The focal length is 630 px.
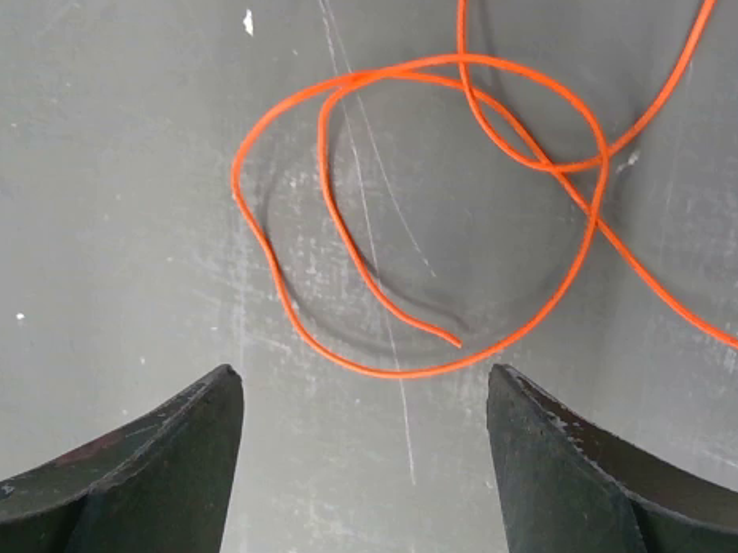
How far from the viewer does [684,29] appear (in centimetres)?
14.2

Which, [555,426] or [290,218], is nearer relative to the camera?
[555,426]

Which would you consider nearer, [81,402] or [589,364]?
[589,364]

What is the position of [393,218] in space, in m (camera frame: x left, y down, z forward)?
(-0.007, -0.017, 0.183)

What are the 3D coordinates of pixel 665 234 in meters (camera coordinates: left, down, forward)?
(-0.075, -0.011, 0.155)

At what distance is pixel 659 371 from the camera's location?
0.165 metres

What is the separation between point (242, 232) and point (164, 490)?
12.2 cm

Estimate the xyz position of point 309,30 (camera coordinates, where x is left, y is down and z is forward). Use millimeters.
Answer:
(17, -69, 177)

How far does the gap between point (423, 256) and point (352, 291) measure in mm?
27

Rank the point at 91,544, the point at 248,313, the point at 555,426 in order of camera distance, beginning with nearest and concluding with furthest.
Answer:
the point at 91,544 → the point at 555,426 → the point at 248,313

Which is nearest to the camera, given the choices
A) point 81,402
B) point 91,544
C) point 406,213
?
point 91,544

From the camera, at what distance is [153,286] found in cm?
22.6

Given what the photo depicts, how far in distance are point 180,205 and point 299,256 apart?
0.153 ft

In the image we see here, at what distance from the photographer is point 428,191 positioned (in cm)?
17.7

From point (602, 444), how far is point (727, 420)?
0.294ft

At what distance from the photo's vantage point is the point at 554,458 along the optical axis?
94mm

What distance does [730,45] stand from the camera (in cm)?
14.0

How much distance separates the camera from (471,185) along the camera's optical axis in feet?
0.562

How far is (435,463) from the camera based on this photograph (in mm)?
200

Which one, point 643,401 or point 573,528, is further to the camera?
point 643,401

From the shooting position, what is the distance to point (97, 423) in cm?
25.8

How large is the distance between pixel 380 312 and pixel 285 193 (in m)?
0.047

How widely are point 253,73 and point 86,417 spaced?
16.3 centimetres
